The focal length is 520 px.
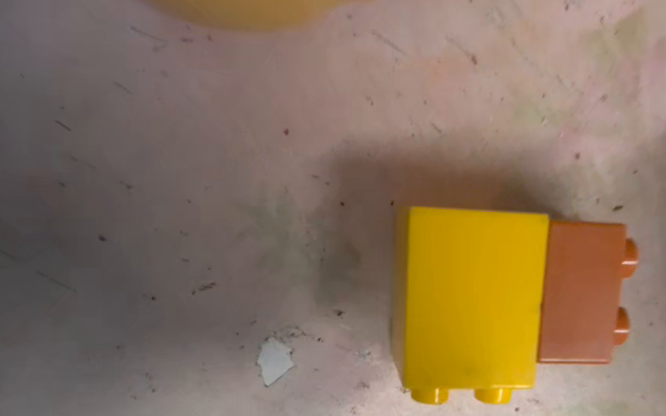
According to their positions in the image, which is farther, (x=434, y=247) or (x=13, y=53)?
(x=13, y=53)

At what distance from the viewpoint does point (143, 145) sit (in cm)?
14.5

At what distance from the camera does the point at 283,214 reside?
0.144 m

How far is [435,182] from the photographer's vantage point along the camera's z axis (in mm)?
142

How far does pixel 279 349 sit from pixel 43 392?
6.0 centimetres

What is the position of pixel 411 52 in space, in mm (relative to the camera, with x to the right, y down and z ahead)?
(22, -36, 142)

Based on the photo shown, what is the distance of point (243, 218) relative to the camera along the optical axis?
144 mm

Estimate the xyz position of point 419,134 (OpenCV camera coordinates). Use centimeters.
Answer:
(2.4, -1.7, 14.2)

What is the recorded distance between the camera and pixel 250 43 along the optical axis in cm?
14.3

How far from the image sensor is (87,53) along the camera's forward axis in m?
0.144

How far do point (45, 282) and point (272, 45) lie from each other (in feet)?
0.258

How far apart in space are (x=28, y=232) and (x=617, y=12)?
0.159 meters

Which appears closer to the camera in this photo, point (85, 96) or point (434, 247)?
point (434, 247)

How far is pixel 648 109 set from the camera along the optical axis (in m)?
0.140

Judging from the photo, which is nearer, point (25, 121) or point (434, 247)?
point (434, 247)

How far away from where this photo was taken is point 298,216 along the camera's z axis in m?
0.144

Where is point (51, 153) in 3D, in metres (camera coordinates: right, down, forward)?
(-0.065, -0.010, 0.145)

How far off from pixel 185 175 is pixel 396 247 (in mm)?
55

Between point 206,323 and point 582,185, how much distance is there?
0.358 feet

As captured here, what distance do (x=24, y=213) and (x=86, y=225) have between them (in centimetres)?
1.4

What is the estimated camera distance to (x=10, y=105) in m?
0.145
